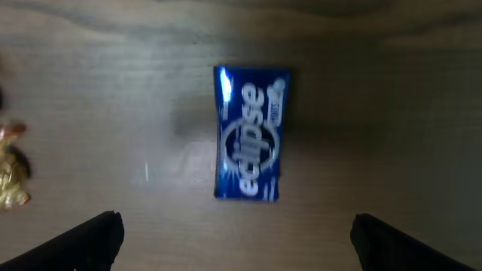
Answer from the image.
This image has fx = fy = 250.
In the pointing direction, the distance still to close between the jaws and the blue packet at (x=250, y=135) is 40 millimeters.
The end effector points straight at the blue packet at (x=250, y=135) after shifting 5 millimeters right and 15 millimeters up.
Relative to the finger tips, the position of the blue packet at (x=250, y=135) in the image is higher.
